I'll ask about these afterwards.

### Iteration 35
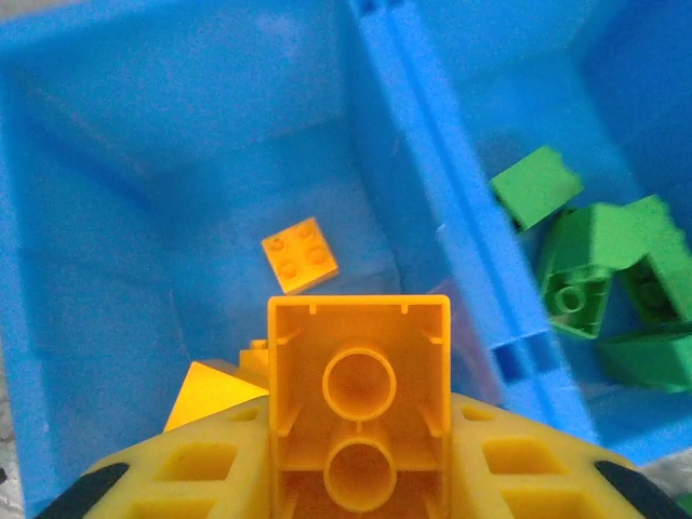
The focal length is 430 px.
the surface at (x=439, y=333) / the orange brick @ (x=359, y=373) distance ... 1.8cm.
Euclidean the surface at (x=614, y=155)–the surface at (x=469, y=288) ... 18.7cm.

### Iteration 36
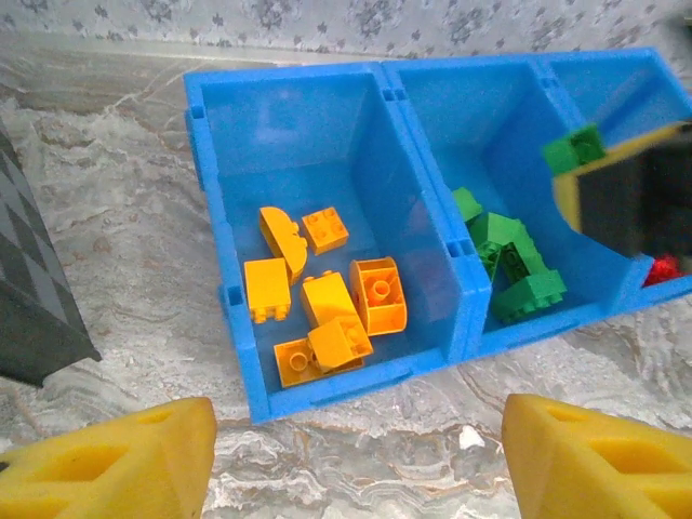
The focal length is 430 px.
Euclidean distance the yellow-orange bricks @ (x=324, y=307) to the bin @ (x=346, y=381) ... 6.2cm.
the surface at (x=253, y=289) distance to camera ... 32.3cm.
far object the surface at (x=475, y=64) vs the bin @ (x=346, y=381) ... The surface at (x=475, y=64).
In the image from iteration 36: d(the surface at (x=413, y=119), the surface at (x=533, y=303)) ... 17.3cm.
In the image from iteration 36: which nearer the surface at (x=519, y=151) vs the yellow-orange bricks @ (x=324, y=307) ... The yellow-orange bricks @ (x=324, y=307).
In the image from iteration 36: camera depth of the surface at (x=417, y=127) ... 31.9cm.
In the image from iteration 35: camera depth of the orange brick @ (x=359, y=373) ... 8.4cm.
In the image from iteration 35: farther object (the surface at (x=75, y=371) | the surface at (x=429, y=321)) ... The surface at (x=75, y=371).
